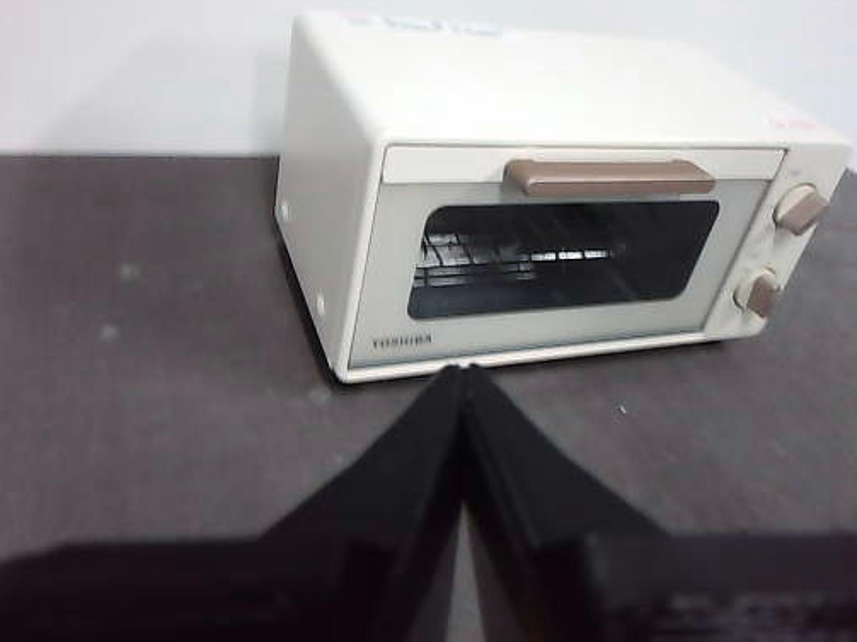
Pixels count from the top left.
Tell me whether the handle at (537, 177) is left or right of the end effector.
Right
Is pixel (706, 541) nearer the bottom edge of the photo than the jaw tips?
Yes
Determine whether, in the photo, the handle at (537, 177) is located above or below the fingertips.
Above
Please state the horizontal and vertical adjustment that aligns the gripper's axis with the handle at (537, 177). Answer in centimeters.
Right by 4.1 centimeters and down by 4.9 centimeters
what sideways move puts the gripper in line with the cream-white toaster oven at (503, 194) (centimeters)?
Right by 2.4 centimeters
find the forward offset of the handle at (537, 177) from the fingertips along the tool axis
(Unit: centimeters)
30.5 centimeters
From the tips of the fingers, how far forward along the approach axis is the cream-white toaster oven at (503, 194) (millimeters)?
334 millimeters
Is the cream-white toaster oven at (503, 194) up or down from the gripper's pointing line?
Down
